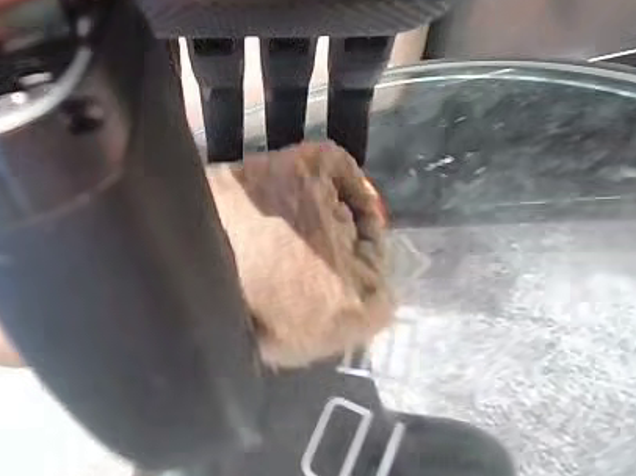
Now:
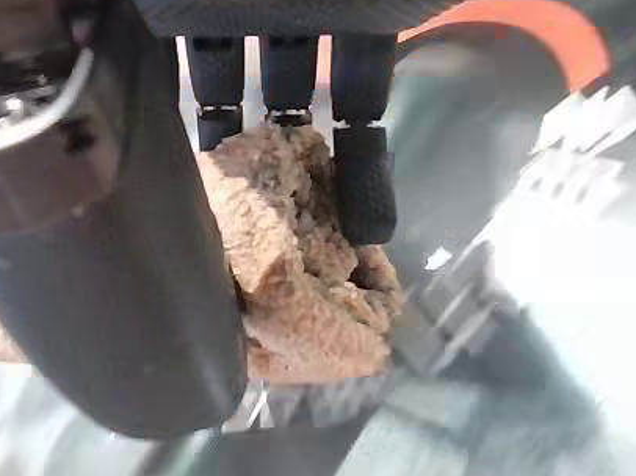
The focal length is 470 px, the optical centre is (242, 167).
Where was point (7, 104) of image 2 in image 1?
moved
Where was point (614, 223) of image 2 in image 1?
[440, 362]
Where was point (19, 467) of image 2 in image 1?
out of view
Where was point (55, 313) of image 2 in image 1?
on the gripper
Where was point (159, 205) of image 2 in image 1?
on the gripper
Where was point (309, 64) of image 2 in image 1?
on the gripper
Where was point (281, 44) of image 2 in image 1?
on the gripper
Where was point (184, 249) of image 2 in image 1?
on the gripper
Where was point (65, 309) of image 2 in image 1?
on the gripper
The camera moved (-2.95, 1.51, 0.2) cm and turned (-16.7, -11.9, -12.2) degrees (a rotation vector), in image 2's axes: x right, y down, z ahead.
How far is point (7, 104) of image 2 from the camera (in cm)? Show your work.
Same point in image 1: it moved, so can't triangulate
Depth by eye ~ 5.5 cm
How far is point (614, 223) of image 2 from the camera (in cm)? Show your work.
Same point in image 1: (440, 362)
Lens distortion: small
Corrected for the turn = (440, 362) rotated by (16.7, 11.9, 12.2) degrees = (508, 274)
Shift in x = 508 - 614 = -106 px
Pixels from centre = 508 - 242 = 266 px
Depth = (focal length * move right - pixels from centre * move ahead) / shift = (470 * (-2.95) - 266 * 0.2) / (-106) = (-1386.5 - 53.2) / (-106) = -1439.7 / (-106) = 13.6 cm
